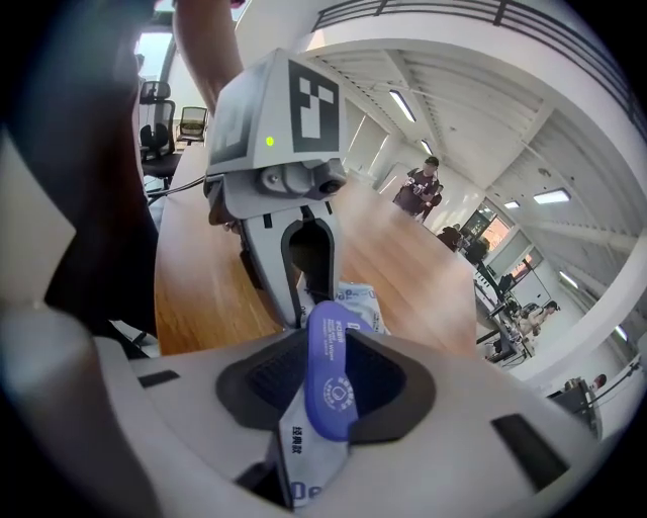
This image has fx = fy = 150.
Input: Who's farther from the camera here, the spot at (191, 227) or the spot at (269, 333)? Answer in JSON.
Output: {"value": "spot at (191, 227)"}
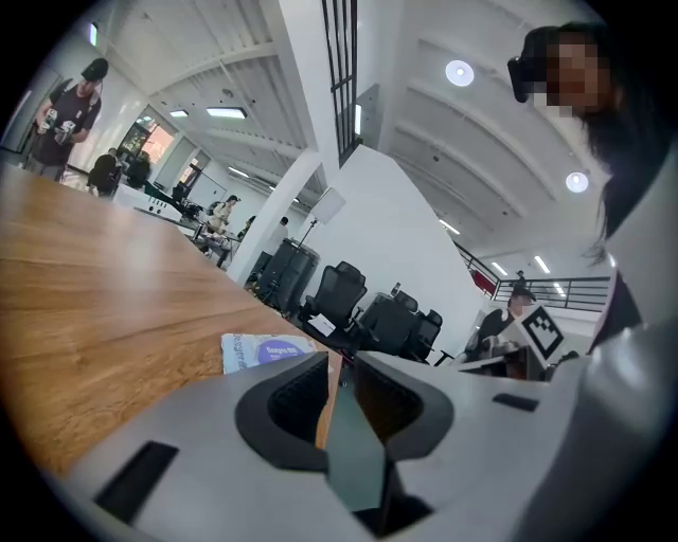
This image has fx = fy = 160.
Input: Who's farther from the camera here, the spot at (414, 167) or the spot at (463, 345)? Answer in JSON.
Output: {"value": "spot at (414, 167)"}
